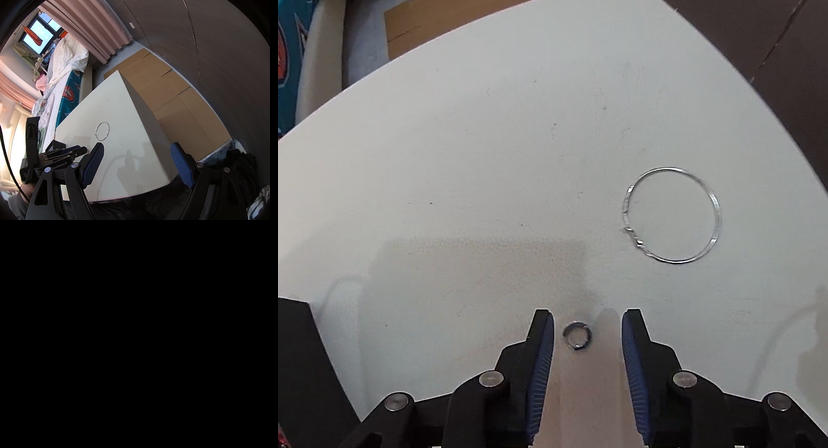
Range to the white worktop at column 480, row 167 (centimetres)? 16.4 centimeters
How far off is the spot at column 551, row 381 from whoever took this picture (centimetres)? 13.1 centimeters
Compute the depth of the spot at column 822, row 206 in camera coordinates. In centimetres, please. 14.5 centimeters
Of the spot at column 390, row 110 and the spot at column 571, row 363, which one is farther from the camera? the spot at column 390, row 110
Estimate the real-world distance between the white worktop at column 480, row 167 and the spot at column 803, row 275. In centimetres, please. 18.9 centimeters
Estimate how far from the lens the spot at column 803, row 275 is. In centimetres, please. 13.5 centimeters
